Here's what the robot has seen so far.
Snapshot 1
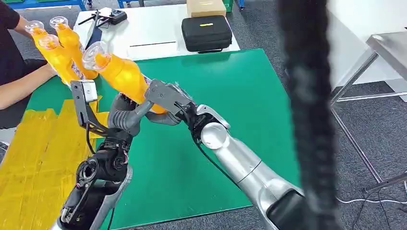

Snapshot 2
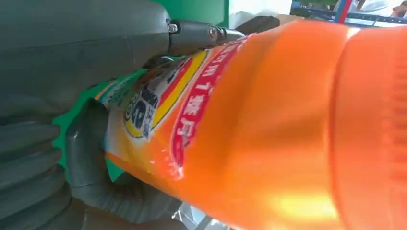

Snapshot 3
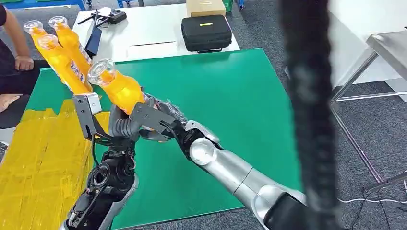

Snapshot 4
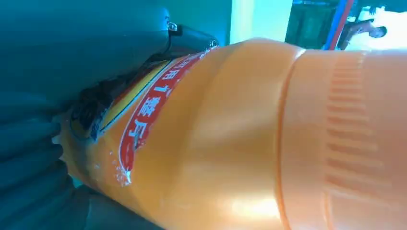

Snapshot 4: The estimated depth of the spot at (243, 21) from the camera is 75.0 centimetres.
